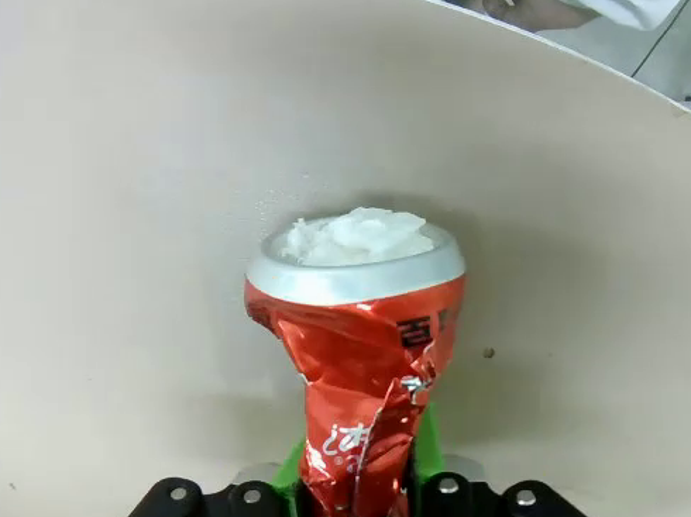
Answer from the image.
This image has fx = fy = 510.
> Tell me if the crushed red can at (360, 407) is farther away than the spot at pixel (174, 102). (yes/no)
no
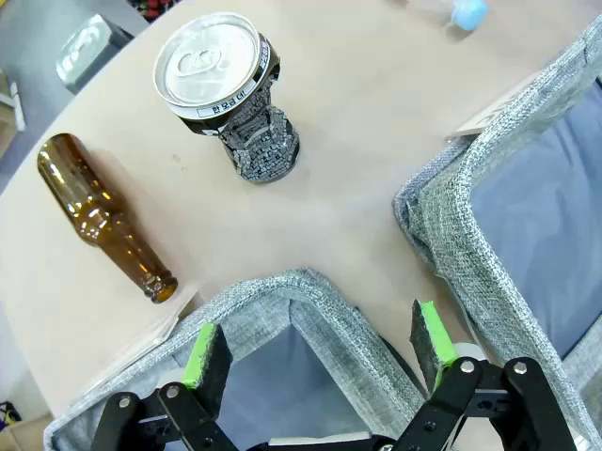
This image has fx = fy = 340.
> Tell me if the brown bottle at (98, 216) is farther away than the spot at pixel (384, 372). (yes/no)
yes
